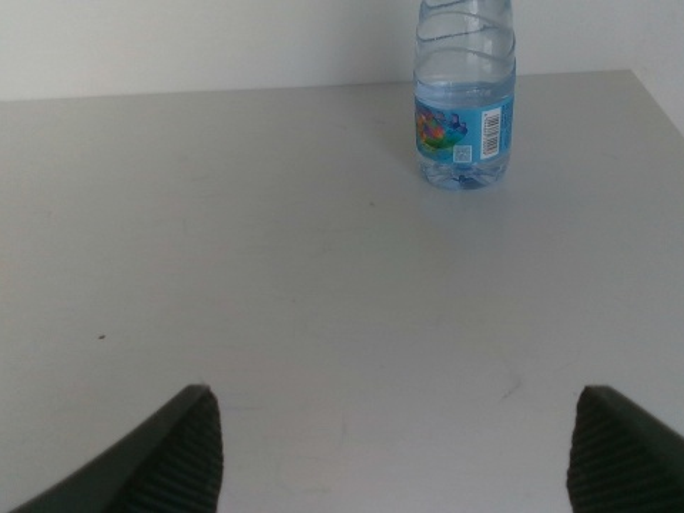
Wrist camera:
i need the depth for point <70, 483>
That's 3 in.
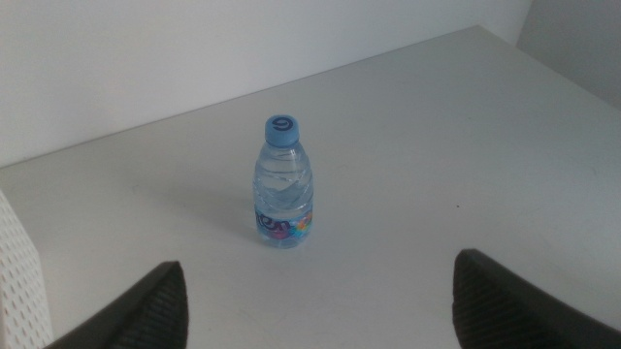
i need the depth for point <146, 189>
That's 22 in.
